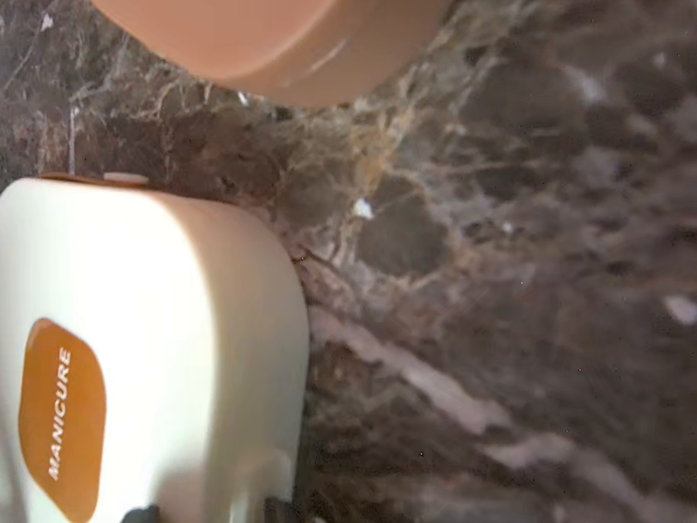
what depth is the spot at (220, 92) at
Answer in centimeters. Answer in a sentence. The camera sees the spot at (220, 92) at a depth of 12 cm.
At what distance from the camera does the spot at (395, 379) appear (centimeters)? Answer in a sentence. Looking through the camera, the spot at (395, 379) is about 10 cm away.
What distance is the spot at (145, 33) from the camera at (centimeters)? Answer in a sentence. The estimated depth of the spot at (145, 33) from the camera is 9 cm.
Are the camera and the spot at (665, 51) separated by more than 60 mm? yes
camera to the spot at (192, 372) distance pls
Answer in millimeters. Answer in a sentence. The range from the camera to the spot at (192, 372) is 89 mm.
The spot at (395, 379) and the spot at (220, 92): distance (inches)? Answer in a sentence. The distance separating the spot at (395, 379) and the spot at (220, 92) is roughly 3 in.
